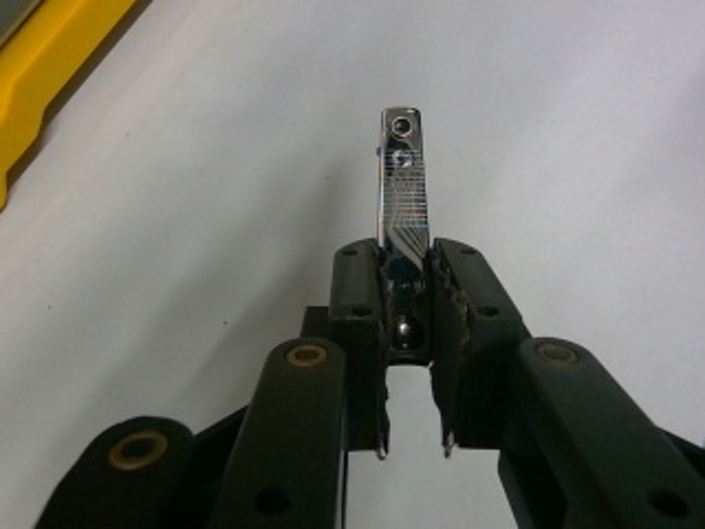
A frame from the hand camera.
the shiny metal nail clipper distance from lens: 90 millimetres.
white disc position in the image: Not in frame.
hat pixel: No hat visible.
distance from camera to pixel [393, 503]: 144 millimetres.
